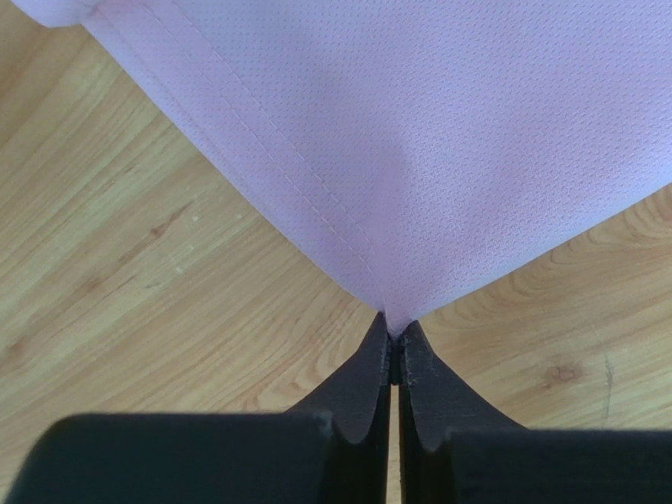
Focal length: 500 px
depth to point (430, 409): 77 millimetres
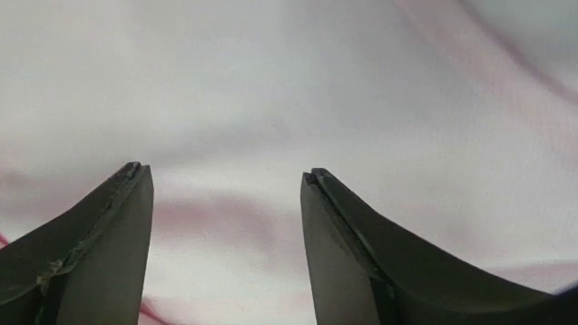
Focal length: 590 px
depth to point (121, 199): 113 millimetres
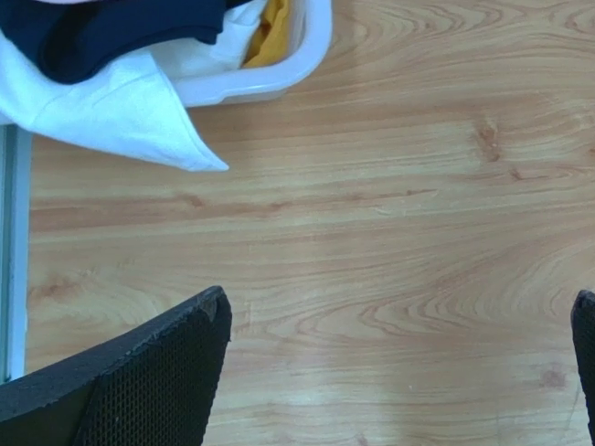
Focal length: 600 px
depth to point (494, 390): 375 millimetres
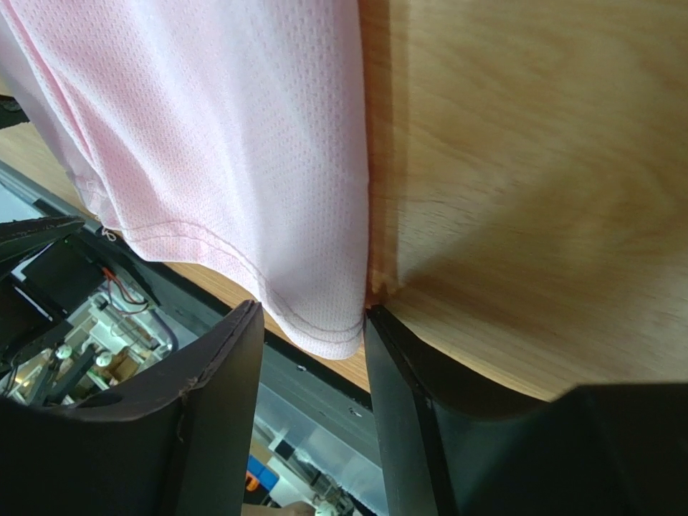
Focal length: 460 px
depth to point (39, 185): 450 millimetres
